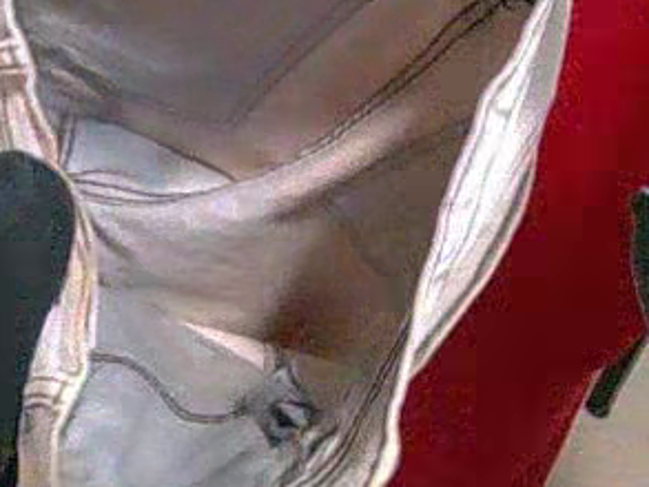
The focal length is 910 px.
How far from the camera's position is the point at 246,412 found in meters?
0.401

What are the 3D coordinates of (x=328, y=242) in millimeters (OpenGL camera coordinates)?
(1, 0, -403)

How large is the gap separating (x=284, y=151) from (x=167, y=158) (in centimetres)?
6.4

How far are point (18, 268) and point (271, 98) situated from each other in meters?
0.311

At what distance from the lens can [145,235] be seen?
0.424m

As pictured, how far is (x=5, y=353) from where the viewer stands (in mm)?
83

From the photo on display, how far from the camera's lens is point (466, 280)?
277 millimetres

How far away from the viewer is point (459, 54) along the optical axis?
33.5 centimetres

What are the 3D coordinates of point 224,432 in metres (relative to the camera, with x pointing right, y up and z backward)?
(-0.043, -0.079, -0.386)

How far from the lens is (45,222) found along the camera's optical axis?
9.2 cm

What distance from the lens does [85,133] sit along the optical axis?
428mm

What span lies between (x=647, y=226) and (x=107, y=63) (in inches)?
13.28

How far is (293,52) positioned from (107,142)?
0.112 metres

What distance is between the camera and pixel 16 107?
279 mm

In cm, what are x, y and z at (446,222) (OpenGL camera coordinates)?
(3.3, 0.6, -25.5)

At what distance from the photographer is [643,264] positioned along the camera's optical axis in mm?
104
